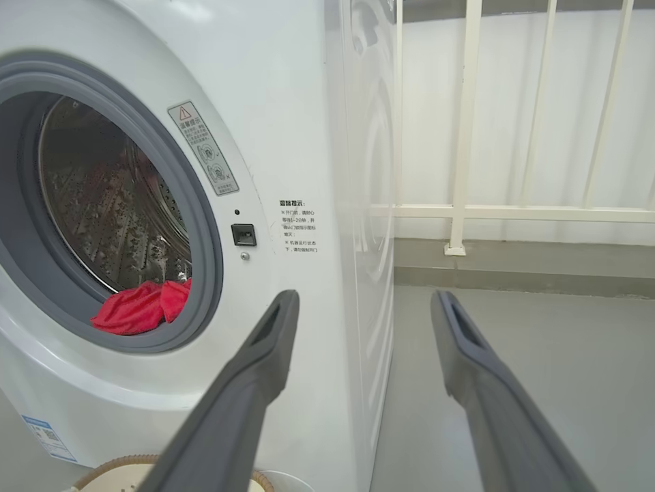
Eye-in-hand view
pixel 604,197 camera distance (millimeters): 1061
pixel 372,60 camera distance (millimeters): 374
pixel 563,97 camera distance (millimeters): 1031
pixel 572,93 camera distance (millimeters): 1019
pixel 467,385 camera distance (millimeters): 75
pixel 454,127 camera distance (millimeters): 1137
